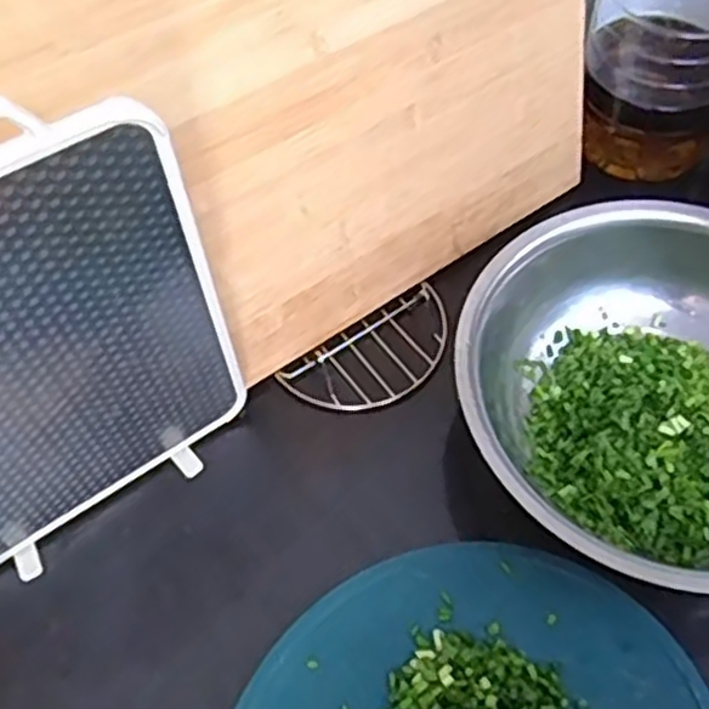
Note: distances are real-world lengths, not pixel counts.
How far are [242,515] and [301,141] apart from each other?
31.5 centimetres

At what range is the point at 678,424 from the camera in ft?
2.123

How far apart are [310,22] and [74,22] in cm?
16.5

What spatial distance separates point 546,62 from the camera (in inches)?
28.95

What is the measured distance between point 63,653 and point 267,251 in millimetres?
343

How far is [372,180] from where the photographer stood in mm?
689

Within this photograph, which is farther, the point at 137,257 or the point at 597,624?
the point at 597,624

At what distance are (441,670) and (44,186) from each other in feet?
1.377

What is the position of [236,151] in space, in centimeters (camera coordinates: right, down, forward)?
(-8.6, -15.0, 59.1)

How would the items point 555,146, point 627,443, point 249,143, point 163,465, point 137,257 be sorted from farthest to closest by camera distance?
point 555,146, point 163,465, point 627,443, point 249,143, point 137,257

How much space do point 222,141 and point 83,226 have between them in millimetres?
141

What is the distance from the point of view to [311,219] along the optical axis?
673mm

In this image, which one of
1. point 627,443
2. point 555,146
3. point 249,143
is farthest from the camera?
point 555,146

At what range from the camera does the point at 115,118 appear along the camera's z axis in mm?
437

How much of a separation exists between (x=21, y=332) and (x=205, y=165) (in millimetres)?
171

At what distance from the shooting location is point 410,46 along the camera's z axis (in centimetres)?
62.9

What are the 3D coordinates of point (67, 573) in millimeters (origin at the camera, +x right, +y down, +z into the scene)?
(-227, 172, 671)

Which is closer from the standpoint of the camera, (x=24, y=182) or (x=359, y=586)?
(x=24, y=182)

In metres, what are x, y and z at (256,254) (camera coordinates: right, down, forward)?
(-0.079, -0.083, 0.659)

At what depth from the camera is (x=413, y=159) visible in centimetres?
70.3

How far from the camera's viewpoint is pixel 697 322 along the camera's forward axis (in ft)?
2.429

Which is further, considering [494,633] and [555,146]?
[555,146]

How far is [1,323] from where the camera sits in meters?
0.498
